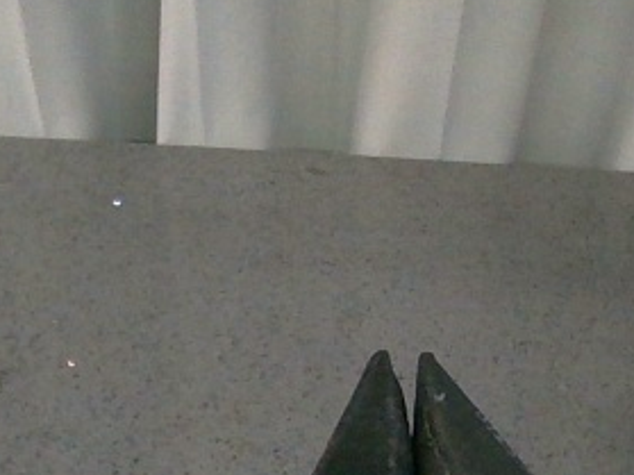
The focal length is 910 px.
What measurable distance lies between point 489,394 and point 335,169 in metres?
0.249

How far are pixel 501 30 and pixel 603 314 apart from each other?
206 mm

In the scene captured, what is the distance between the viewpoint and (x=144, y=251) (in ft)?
1.869

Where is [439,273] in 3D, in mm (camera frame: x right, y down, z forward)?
(76, 22, 565)

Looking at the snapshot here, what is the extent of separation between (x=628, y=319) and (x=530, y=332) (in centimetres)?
6.3

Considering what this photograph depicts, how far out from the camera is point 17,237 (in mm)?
576

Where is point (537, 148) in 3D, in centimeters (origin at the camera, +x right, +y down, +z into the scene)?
(16.8, -6.8, 69.1)

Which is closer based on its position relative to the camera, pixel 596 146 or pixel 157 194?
pixel 157 194

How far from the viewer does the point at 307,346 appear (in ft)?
1.640

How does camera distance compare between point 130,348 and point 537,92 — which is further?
point 537,92

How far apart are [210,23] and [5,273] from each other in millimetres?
207

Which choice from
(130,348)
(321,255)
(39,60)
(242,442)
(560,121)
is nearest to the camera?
(242,442)

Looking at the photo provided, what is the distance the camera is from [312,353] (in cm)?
49.5

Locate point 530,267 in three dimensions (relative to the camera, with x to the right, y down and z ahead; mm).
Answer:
(134, 18, 574)

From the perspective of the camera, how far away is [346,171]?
2.193 ft

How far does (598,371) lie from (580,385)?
0.017 m

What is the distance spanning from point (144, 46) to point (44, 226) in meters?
0.152

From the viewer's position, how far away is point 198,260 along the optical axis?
56.5 centimetres

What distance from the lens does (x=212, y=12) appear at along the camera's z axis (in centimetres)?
59.1

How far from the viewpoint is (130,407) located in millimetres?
454

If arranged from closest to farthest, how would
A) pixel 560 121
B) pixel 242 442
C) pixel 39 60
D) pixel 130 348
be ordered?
pixel 242 442 → pixel 130 348 → pixel 39 60 → pixel 560 121

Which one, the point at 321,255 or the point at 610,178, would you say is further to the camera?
the point at 610,178

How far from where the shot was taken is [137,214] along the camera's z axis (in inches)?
23.86
